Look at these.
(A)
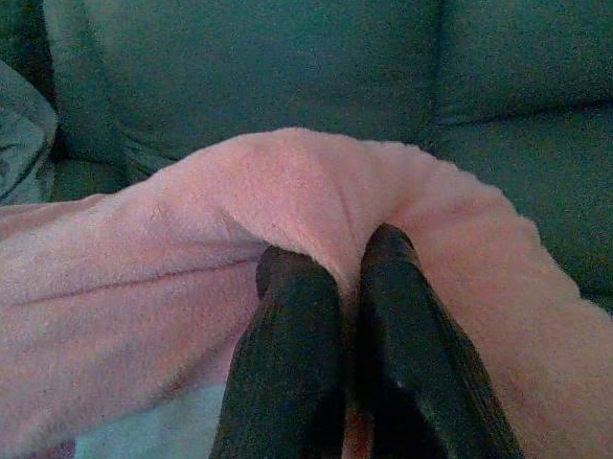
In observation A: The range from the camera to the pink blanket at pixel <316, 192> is 8 cm.
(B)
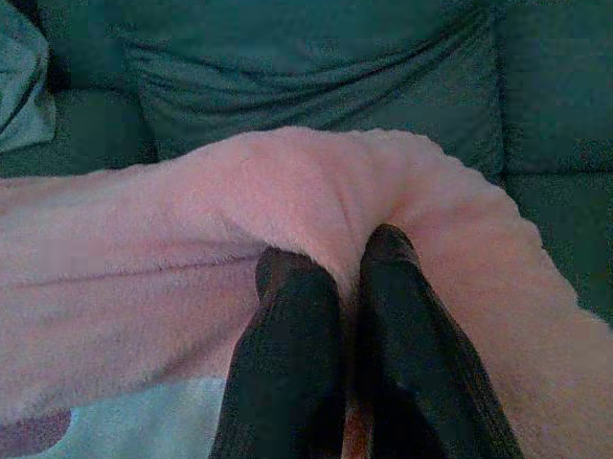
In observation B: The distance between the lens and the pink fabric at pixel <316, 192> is 8 cm.
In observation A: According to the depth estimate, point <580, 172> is 49 cm from the camera.
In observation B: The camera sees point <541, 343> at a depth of 9 cm.
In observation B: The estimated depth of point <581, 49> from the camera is 44 cm.
